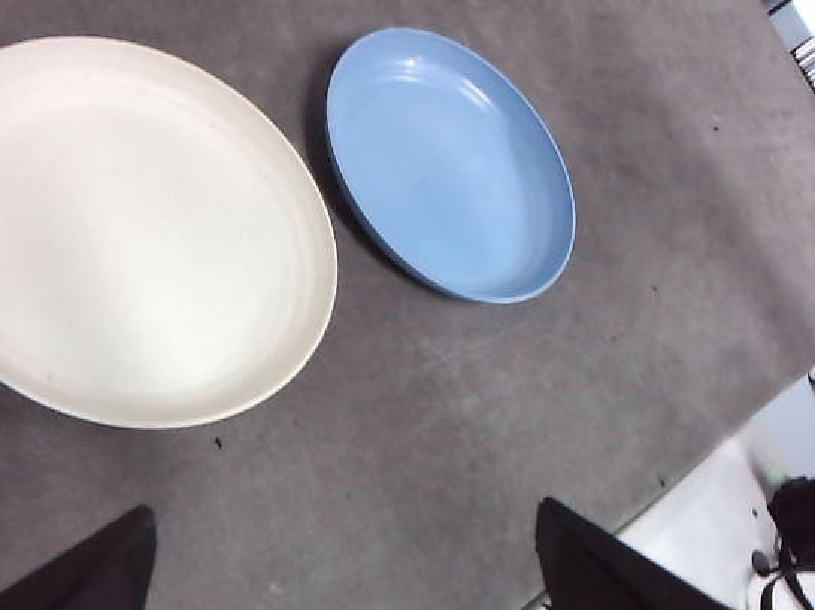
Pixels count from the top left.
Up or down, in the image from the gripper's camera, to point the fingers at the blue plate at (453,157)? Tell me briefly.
In the picture, up.
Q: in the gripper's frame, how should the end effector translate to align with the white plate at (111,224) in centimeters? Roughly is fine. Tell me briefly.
Move the gripper 12 centimetres left and 2 centimetres up.
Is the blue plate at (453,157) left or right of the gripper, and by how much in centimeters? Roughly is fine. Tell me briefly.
Roughly 7 centimetres right.
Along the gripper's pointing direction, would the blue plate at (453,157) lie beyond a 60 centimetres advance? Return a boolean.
False
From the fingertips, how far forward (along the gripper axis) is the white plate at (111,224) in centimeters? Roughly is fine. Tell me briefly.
23 centimetres or so.
